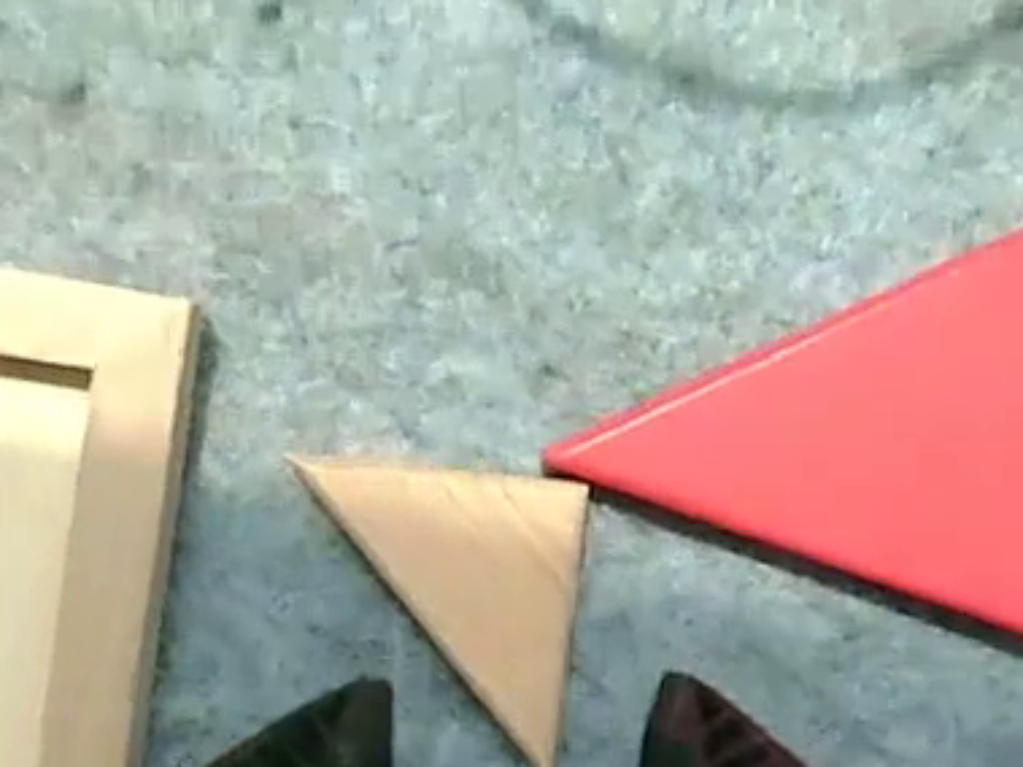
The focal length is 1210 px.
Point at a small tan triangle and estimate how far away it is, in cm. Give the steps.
Position in the image: (484, 554)
Opposite edges: (416, 620), (584, 484)
Size in pixels = √((584 - 416)² + (620 - 484)²) = 216 px
True size ≈ 2.5 cm
Distance from the camera = focal length · true size / size in pixels = 1210 · 2.5 / 216 = 14.0 cm
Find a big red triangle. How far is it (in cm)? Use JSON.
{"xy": [981, 430], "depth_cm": 13.8}
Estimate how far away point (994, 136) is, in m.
0.15
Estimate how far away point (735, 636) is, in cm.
14.9
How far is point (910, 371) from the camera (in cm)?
13.8
